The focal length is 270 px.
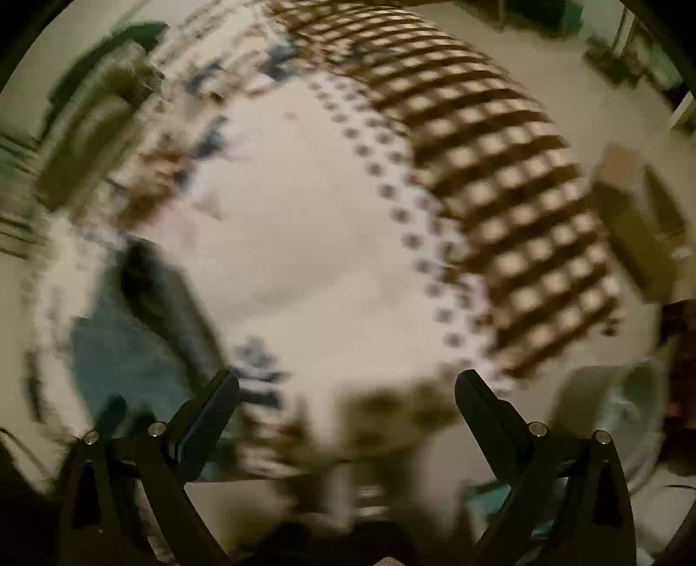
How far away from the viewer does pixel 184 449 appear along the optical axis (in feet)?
0.183

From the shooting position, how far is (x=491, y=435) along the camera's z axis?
2.65 inches

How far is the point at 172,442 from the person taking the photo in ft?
0.178

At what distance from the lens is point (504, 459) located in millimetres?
57
